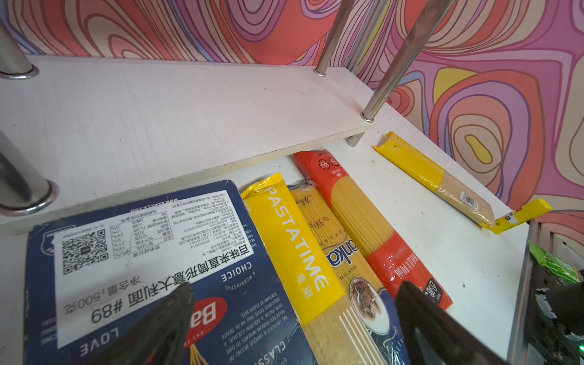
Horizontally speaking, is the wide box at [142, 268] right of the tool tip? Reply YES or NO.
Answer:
NO
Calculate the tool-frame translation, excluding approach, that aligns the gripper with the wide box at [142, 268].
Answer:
Left 10.4 cm / down 2.6 cm
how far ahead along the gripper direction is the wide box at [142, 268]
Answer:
Around 3.6 cm
